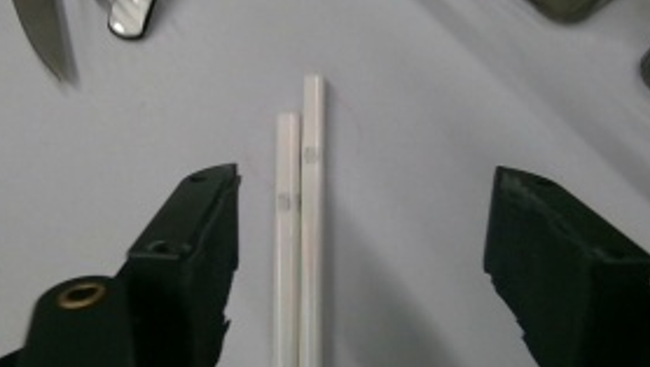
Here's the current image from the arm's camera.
- How far back from the lens is the spot at pixel [286, 47]?
A: 127 millimetres
B: 270 millimetres
C: 185 millimetres
D: 393 millimetres
- C
- What's the range from the camera to the chopsticks at pixel [300, 269]?
A: 107 millimetres
B: 76 millimetres
C: 152 millimetres
- C
- Please tell me the depth of the spot at pixel [253, 288] as seen from the camera.
A: 534 millimetres
B: 151 millimetres
C: 284 millimetres
D: 80 millimetres
- B
- What's the depth to the spot at pixel [272, 248]?
A: 155 millimetres
B: 34 millimetres
C: 334 millimetres
D: 72 millimetres
- A
- Could you estimate how far the spot at pixel [274, 15] is from the camera?
A: 193 millimetres
B: 527 millimetres
C: 872 millimetres
D: 319 millimetres
- A
- the camera and the spot at pixel [274, 337] more than 80 millimetres apart?
A: Yes
B: No
- A
- distance camera the spot at pixel [220, 288]
A: 88 millimetres
B: 191 millimetres
- A
- Estimate the real-world distance between the spot at pixel [220, 288] and the chopsticks at pixel [300, 269].
A: 66 millimetres
B: 35 millimetres
- A
